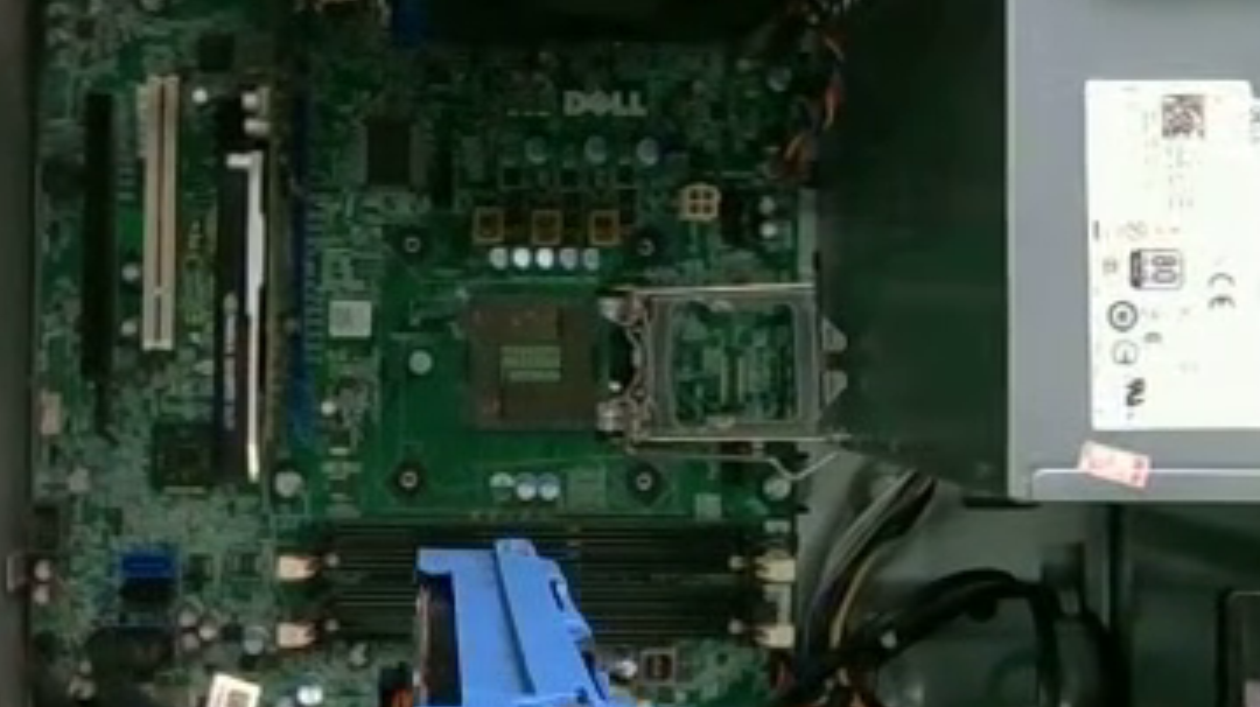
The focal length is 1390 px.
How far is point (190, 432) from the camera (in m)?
0.44
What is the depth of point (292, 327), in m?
0.42
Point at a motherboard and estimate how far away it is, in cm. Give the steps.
Pixel: (397, 278)
Opposite edges: (36, 332), (820, 345)
Span in pixels = sqrt((820 - 36)^2 + (345 - 332)^2) = 784 px
Actual span ≈ 24.6 cm
Distance from the camera = focal length * actual span / span in pixels = 1390 * 24.6 / 784 = 43.6 cm
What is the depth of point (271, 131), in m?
0.38
